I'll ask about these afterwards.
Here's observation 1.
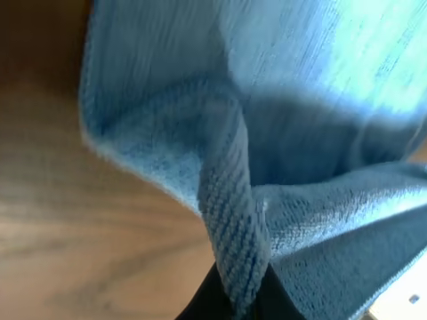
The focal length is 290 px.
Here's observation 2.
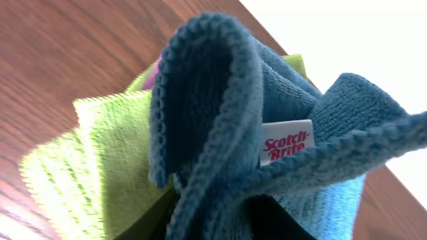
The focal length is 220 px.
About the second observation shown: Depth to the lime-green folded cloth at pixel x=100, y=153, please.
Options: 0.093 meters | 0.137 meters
0.093 meters
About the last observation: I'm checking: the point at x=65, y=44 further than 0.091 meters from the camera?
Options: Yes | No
Yes
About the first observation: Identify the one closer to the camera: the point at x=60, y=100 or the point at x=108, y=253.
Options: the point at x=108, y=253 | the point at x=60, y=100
the point at x=60, y=100
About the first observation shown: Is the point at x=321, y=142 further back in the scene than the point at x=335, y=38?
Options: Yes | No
Yes
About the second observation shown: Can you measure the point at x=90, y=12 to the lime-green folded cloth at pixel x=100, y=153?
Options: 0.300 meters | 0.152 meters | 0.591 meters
0.152 meters
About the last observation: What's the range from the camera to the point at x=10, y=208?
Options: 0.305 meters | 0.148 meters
0.148 meters
